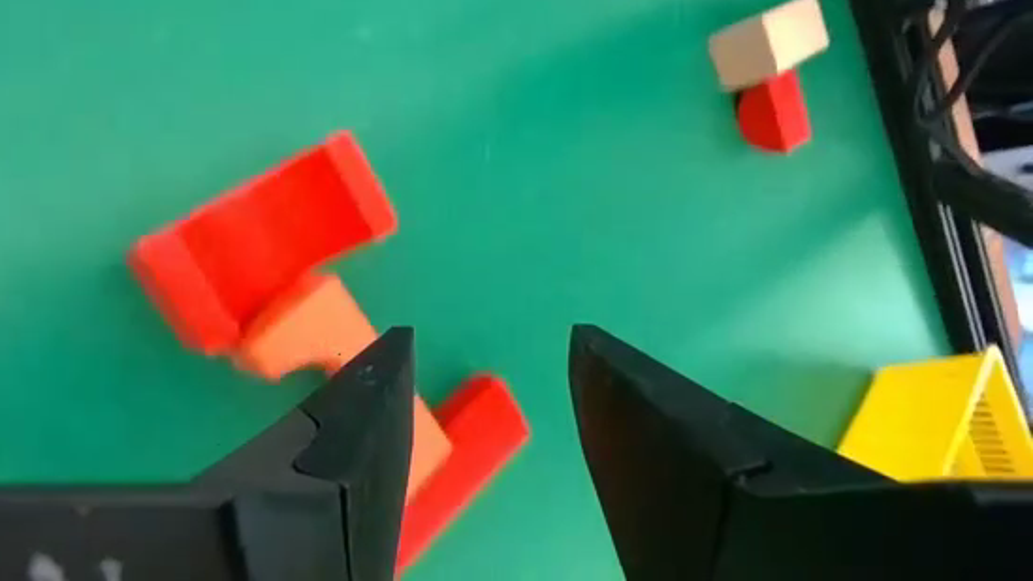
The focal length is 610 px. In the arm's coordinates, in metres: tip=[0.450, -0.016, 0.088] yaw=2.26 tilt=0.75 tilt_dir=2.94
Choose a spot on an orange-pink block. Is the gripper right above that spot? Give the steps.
Orange-pink block: pixel (300, 326)
Where the gripper would land: (341, 340)
Offset right in the picture ≈ -0.011 m
Offset up in the picture ≈ 0.004 m
Picture right, in the arm's axes = (cos(yaw), sin(yaw)) = (cos(2.26), sin(2.26)) = (-0.636, 0.772)
Picture up, in the arm's axes = (-sin(yaw), cos(yaw)) = (-0.772, -0.636)
Move = offset right × picture right + offset up × picture up = -0.011 × (-0.636, 0.772) + 0.004 × (-0.772, -0.636) = (0.004, -0.011) m
New position = tip + move = (0.450, -0.016) + (0.004, -0.011) = (0.454, -0.027) m
Distance to move = √(0.004² + (-0.011)²) = 0.012 m
Lined up (within 0.02 m)? 0.012 < 0.02, so yes
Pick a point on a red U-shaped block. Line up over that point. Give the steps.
Red U-shaped block: pixel (260, 228)
Where the gripper would land: (341, 340)
Offset right in the picture ≈ -0.018 m
Offset up in the picture ≈ 0.029 m
Picture right, in the arm's axes = (cos(yaw), sin(yaw)) = (cos(2.26), sin(2.26)) = (-0.636, 0.772)
Picture up, in the arm's axes = (-sin(yaw), cos(yaw)) = (-0.772, -0.636)
Move = offset right × picture right + offset up × picture up = -0.018 × (-0.636, 0.772) + 0.029 × (-0.772, -0.636) = (-0.011, -0.032) m
New position = tip + move = (0.450, -0.016) + (-0.011, -0.032) = (0.439, -0.048) m
Distance to move = √((-0.011)² + (-0.032)²) = 0.034 m
Lined up before moving (within 0.02 m)? 0.034 ≥ 0.02, so no
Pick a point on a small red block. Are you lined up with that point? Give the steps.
Small red block: pixel (478, 440)
Where the gripper would land: (341, 340)
Offset right in the picture ≈ 0.055 m
Offset up in the picture ≈ -0.034 m
Picture right, in the arm's axes = (cos(yaw), sin(yaw)) = (cos(2.26), sin(2.26)) = (-0.636, 0.772)
Picture up, in the arm's axes = (-sin(yaw), cos(yaw)) = (-0.772, -0.636)
Move = offset right × picture right + offset up × picture up = 0.055 × (-0.636, 0.772) + (-0.034) × (-0.772, -0.636) = (-0.009, 0.064) m
New position = tip + move = (0.450, -0.016) + (-0.009, 0.064) = (0.441, 0.048) m
Distance to move = √((-0.009)² + 0.064²) = 0.065 m
Lined up (within 0.02 m)? 0.065 ≥ 0.02, so no
